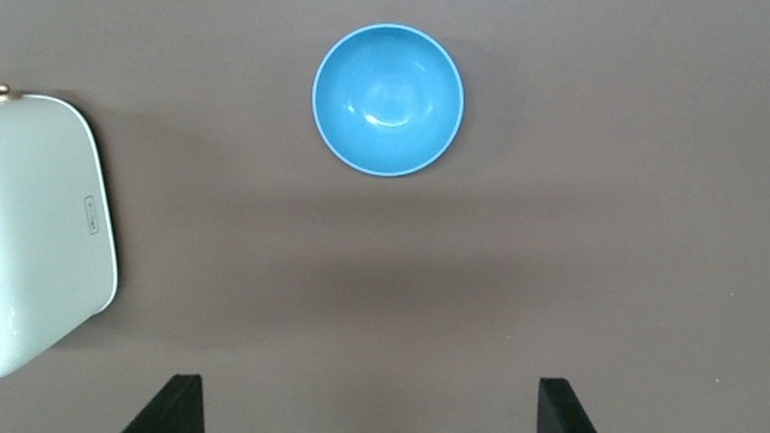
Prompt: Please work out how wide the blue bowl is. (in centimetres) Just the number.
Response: 13.5

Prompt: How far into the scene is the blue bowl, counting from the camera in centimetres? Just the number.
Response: 54.5

